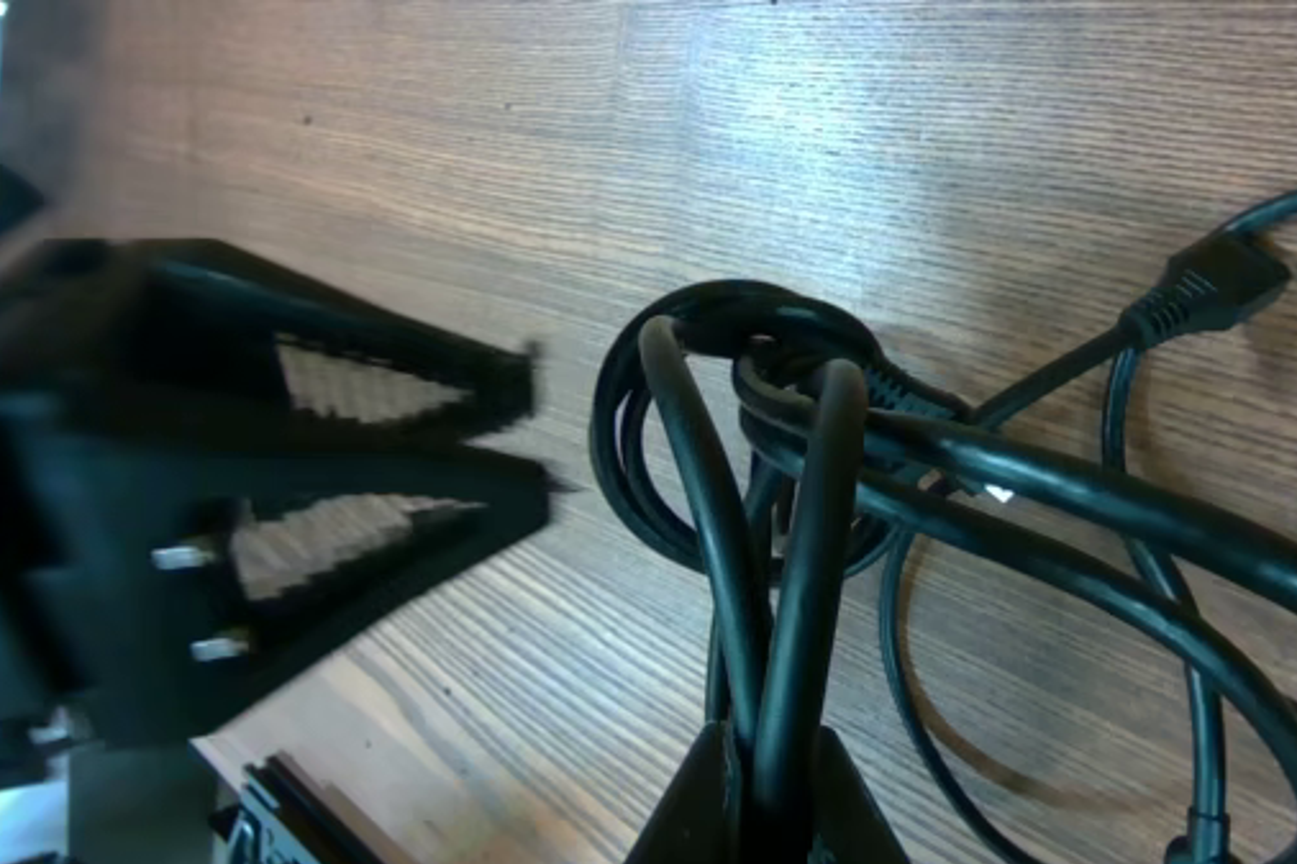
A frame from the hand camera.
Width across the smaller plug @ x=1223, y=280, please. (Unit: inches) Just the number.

0.8

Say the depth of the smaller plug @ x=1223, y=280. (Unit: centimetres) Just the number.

19.3

